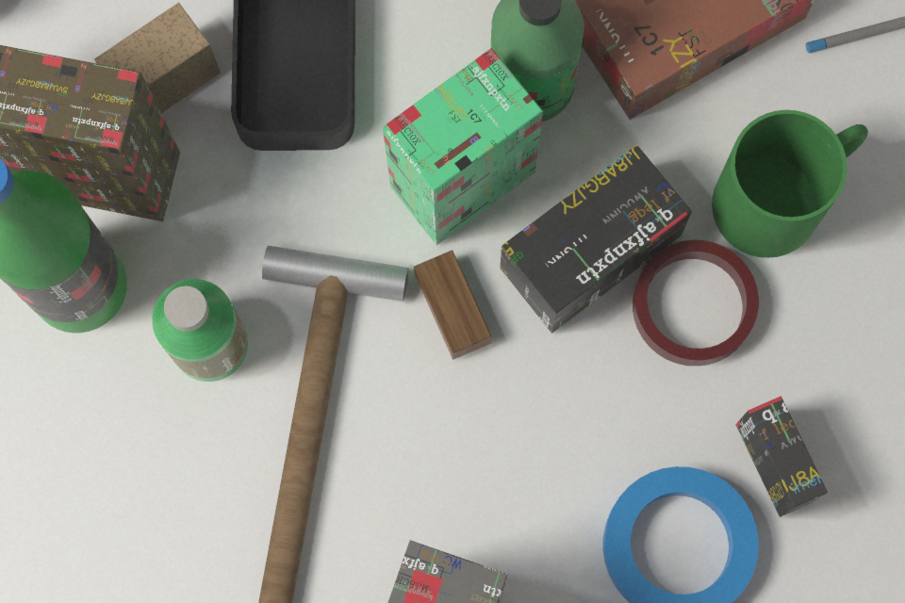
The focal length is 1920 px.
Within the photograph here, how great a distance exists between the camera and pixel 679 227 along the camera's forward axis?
145.3 centimetres

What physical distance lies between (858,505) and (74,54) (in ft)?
2.329

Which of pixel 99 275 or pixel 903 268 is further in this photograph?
pixel 903 268

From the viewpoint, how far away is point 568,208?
1428 mm

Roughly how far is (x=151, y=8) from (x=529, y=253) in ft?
1.248

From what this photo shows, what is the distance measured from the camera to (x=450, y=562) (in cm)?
125.1

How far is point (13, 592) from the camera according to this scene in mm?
1441

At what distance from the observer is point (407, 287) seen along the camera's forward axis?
1.491 meters

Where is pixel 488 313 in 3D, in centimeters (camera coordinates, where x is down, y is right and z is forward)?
(0.9, 2.8, 148.6)

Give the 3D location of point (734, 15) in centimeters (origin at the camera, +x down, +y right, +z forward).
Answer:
(-22.0, 21.7, 147.6)

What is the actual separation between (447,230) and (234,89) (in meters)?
0.199

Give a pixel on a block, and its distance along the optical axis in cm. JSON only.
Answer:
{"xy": [452, 304], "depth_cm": 146.0}

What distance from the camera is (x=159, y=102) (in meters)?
1.500

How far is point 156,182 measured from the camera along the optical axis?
57.16 inches

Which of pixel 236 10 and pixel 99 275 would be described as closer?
pixel 99 275

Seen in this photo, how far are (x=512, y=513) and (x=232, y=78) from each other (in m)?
0.399

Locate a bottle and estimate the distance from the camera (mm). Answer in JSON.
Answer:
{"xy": [200, 330], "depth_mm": 1368}

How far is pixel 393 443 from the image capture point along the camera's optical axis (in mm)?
1464
